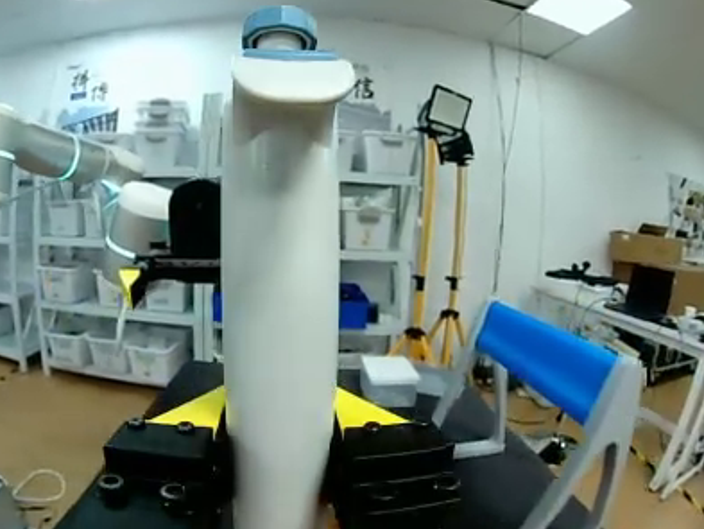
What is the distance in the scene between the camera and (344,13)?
7.607 ft

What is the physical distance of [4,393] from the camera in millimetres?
1486

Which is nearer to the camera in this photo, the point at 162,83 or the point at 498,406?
the point at 498,406

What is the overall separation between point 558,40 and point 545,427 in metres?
2.77

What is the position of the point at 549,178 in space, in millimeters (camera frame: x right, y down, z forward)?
(1636, -668, 2737)

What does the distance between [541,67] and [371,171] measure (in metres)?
2.04

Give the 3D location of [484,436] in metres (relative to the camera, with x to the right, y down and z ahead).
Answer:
(0.257, 0.313, 0.621)

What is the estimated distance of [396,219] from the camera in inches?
97.92

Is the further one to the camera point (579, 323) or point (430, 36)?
point (579, 323)

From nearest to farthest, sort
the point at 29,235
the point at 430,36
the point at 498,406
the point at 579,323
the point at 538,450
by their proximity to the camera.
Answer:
the point at 498,406
the point at 538,450
the point at 29,235
the point at 430,36
the point at 579,323

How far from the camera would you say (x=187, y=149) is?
6.935 ft

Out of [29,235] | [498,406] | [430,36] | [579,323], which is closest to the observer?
[498,406]

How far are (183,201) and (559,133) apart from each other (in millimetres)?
3234

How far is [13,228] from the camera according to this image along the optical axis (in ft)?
5.57

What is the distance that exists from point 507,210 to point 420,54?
132.6 centimetres

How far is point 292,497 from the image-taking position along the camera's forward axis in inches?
2.98

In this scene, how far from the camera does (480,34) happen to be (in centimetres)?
246.8

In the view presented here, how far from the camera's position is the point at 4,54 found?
6.379ft

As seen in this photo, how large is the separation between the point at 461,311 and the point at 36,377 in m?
3.06

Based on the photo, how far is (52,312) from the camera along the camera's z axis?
6.543 feet

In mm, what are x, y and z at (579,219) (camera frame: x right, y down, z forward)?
(1983, -356, 2819)

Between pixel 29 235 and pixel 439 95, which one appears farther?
pixel 29 235

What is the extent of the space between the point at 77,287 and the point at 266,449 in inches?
97.88
